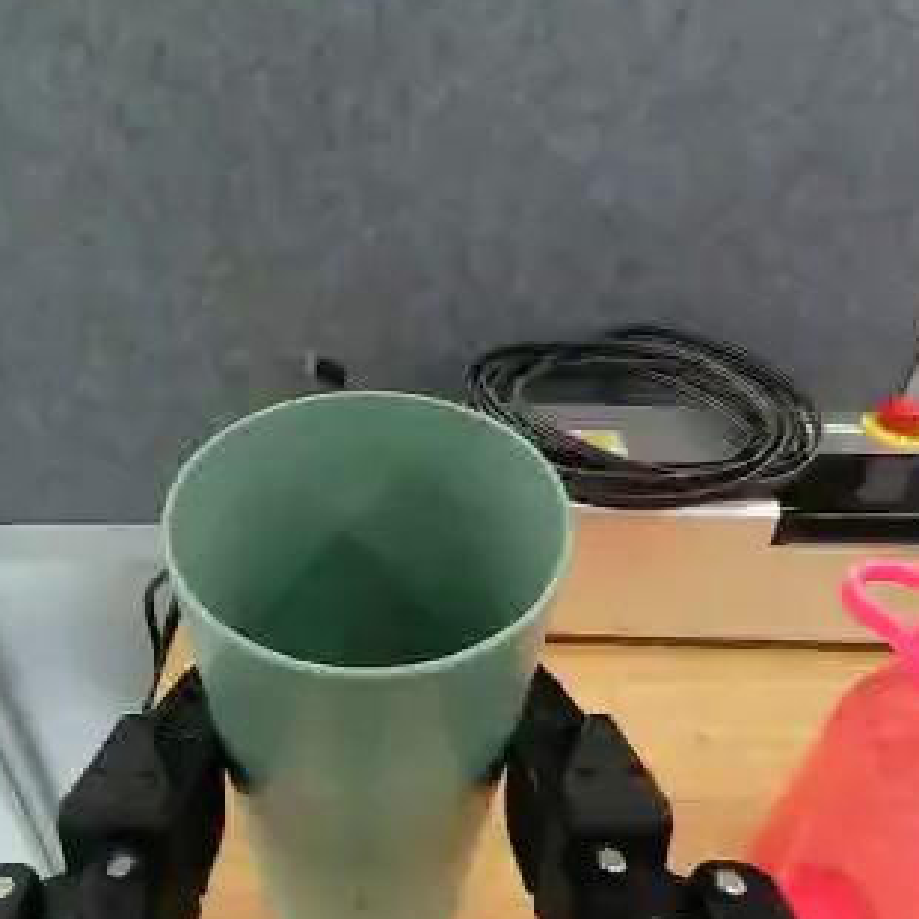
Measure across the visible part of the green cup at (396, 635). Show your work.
Actual span ~ 11.9 cm
Edges: (325, 394), (465, 866)
Apparent span = sqrt((465 - 325)**2 + (866 - 394)**2) = 492 px
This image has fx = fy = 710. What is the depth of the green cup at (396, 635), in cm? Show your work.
Depth = focal length * actual span / apparent span = 710 * 11.9 / 492 = 17.2 cm
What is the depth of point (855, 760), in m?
0.231
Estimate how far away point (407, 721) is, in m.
0.124
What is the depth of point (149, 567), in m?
0.651
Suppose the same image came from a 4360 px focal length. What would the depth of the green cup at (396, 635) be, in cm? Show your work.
Depth = focal length * actual span / apparent span = 4360 * 11.9 / 492 = 105.5 cm
